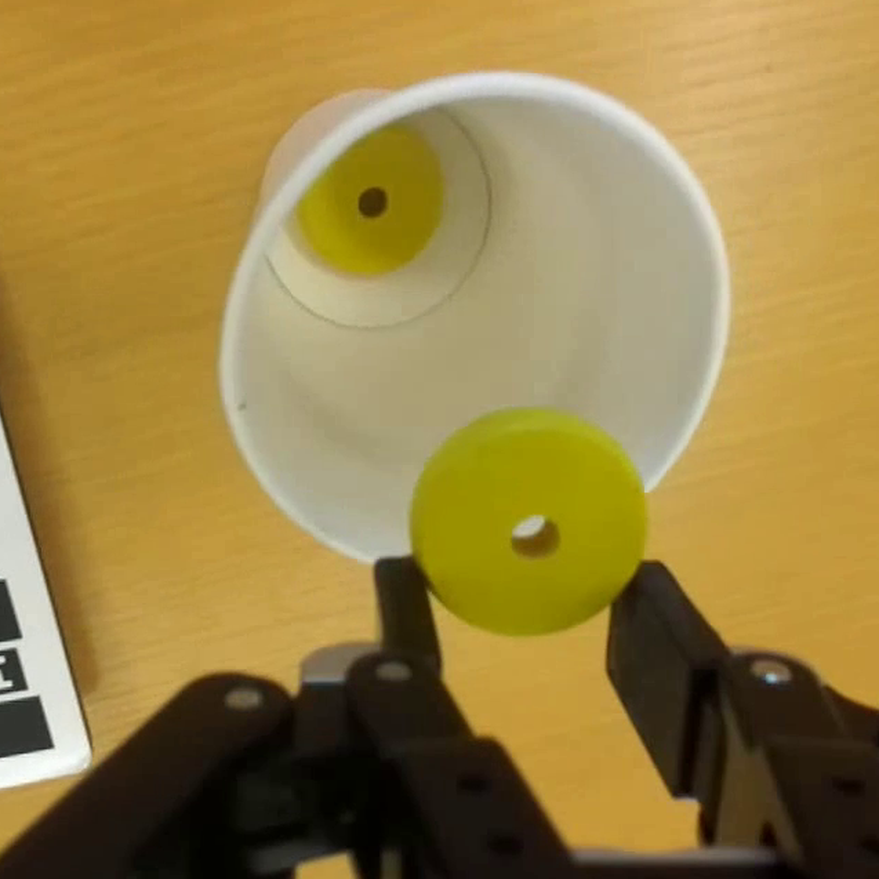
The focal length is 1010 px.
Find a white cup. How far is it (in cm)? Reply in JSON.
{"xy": [599, 304], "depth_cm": 21.2}
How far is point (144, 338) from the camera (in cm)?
27.2
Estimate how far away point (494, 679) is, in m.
0.345
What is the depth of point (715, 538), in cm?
33.0
